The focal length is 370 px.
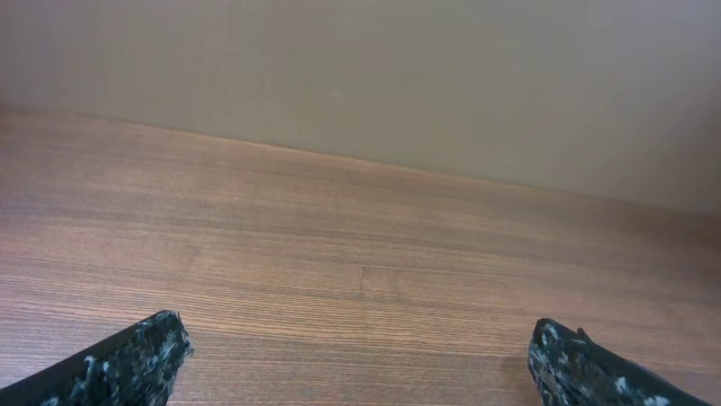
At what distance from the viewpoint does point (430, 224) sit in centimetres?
49.0

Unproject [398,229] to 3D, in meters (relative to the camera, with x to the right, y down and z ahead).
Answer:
(0.047, 0.033, 0.465)

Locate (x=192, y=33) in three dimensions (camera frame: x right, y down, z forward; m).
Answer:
(-0.242, -0.244, 0.519)

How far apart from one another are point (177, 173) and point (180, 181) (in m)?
0.021

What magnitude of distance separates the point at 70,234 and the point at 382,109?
0.441 m

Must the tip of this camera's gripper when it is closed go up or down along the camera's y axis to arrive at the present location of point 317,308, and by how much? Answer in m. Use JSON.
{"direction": "down", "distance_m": 0.059}

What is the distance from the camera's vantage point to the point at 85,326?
0.263 m

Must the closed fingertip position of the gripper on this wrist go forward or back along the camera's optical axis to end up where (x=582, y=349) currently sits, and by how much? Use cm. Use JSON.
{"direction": "back", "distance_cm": 2.0}

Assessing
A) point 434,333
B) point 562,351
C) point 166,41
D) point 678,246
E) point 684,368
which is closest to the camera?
point 562,351

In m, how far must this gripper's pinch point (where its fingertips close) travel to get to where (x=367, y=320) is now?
0.241

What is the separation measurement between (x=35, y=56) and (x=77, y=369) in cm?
66.4

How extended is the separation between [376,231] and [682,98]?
60.0cm

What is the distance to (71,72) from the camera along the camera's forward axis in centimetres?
53.3

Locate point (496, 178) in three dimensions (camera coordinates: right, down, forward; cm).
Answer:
(25.2, -4.7, 67.9)

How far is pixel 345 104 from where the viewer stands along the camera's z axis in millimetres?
587

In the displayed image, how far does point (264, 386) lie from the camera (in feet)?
0.833

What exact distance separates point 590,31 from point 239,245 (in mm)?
595

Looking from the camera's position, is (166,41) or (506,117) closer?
(166,41)

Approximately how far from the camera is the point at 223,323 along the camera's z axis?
0.292m

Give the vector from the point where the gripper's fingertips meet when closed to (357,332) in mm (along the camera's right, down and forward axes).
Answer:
(-2, 76, 216)

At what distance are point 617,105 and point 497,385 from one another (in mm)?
561

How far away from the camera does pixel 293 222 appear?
0.430 meters

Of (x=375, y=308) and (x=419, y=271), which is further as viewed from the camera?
(x=419, y=271)

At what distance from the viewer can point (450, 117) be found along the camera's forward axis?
2.004 ft

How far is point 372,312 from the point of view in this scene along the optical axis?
1.096 ft

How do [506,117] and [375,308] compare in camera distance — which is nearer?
[375,308]

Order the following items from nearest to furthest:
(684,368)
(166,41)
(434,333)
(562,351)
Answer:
(562,351)
(434,333)
(684,368)
(166,41)
